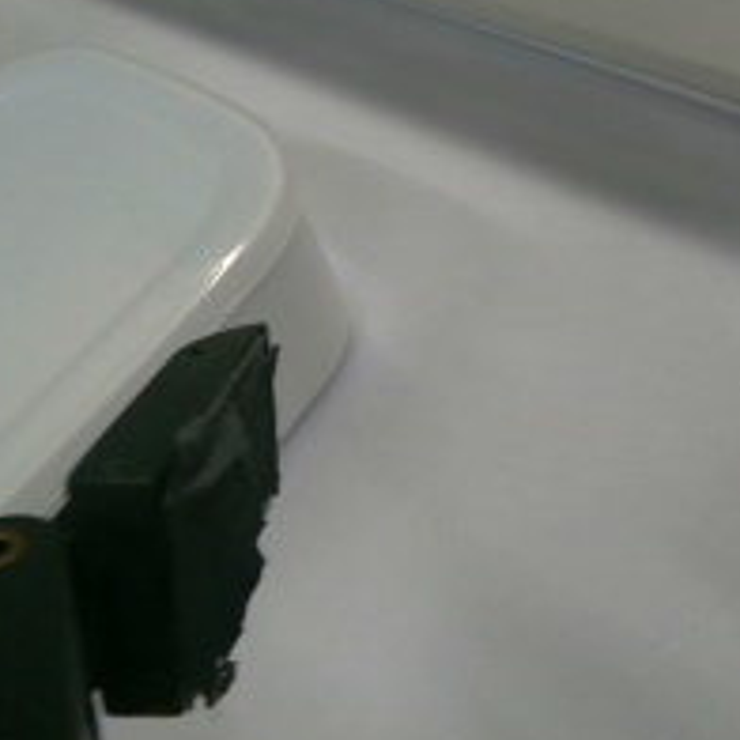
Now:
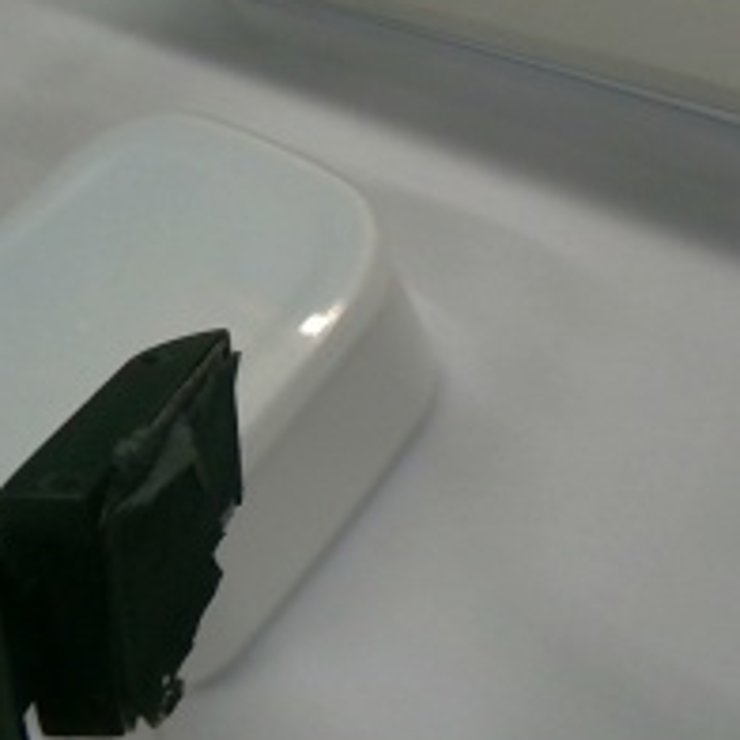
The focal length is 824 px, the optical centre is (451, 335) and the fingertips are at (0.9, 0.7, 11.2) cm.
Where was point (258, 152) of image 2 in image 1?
[162, 90]
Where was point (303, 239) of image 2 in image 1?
[205, 182]
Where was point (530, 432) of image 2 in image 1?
[449, 393]
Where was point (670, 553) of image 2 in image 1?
[596, 523]
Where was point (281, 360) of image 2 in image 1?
[174, 304]
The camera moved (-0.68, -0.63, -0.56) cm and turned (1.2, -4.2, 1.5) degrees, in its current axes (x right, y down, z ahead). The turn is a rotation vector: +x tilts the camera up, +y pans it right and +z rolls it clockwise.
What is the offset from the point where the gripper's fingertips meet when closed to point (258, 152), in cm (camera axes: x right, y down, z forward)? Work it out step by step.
In image 1: (162, 90)
Lens distortion: small
With the camera's turn undone = (162, 90) rotated by (-1.2, 4.2, -1.5) degrees = (224, 121)
Parallax in x = 224 - 258 = -34 px
Pixels from centre = 224 - 451 = -227 px
Depth = (focal length × move right - pixels from centre × move ahead) / parallax = (824 × (-0.68) - (-227) × (-0.56)) / (-34) = (-560.32 - 127.12) / (-34) = -687.44 / (-34) = 20.2 cm
Right of the camera = (x - centre x) × depth / focal length = (258 - 451) × 20.2 / 824 = -4.7 cm
Down from the camera = (y - centre y) × depth / focal length = (152 - 335) × 20.2 / 824 = -4.5 cm
Offset = (right, down, depth) - fingertips = (-4.7, -4.5, 20.2) - (0.9, 0.7, 11.2) = (-5.6, -5.2, 9.0) cm
Between the fingers? no
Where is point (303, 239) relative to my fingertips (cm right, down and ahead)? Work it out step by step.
In image 1: (205, 182)
Lens distortion: small
With the camera's turn undone = (205, 182) rotated by (-1.2, 4.2, -1.5) degrees = (267, 208)
Parallax in x = 267 - 303 = -36 px
Pixels from centre = 267 - 451 = -184 px
Depth = (focal length × move right - pixels from centre × move ahead) / parallax = (824 × (-0.68) - (-184) × (-0.56)) / (-36) = (-560.32 - 103.04) / (-36) = -663.36 / (-36) = 18.4 cm
Right of the camera = (x - centre x) × depth / focal length = (303 - 451) × 18.4 / 824 = -3.3 cm
Down from the camera = (y - centre y) × depth / focal length = (239 - 335) × 18.4 / 824 = -2.1 cm
Offset = (right, down, depth) - fingertips = (-3.3, -2.1, 18.4) - (0.9, 0.7, 11.2) = (-4.2, -2.8, 7.2) cm
Between the fingers? no
